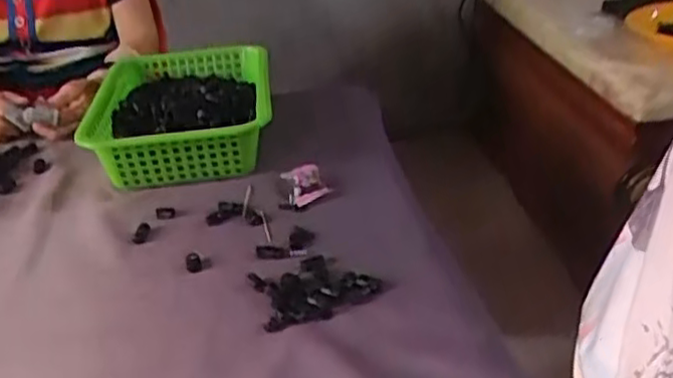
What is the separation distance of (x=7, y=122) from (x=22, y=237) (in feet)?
0.93

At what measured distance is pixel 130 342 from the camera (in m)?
0.58

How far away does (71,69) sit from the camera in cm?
113.4

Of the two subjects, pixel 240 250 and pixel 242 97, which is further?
pixel 242 97

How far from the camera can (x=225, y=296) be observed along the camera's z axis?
2.067 feet

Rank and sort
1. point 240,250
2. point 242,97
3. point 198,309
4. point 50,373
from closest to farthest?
point 50,373
point 198,309
point 240,250
point 242,97

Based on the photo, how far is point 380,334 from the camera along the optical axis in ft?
1.88

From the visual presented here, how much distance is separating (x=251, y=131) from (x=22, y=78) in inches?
24.25

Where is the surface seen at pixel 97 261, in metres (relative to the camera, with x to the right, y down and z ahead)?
(-0.232, 0.071, 0.666)

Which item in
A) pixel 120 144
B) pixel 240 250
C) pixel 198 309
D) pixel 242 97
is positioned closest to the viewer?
pixel 198 309

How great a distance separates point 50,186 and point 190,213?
0.20 metres

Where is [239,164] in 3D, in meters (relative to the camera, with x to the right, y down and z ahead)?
(-0.115, -0.029, 0.816)

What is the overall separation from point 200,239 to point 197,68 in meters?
0.38

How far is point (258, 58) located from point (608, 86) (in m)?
0.61

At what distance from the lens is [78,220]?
0.76m

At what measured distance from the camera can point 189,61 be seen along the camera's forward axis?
3.281 ft

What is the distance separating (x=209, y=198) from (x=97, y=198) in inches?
5.41

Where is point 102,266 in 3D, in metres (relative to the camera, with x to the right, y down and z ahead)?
(-0.225, 0.075, 0.659)

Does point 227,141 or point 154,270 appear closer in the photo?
point 154,270

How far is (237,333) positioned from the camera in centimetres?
57.9

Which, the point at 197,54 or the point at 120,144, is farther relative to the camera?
the point at 197,54

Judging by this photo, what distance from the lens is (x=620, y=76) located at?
117.6 centimetres

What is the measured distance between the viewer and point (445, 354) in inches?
21.88
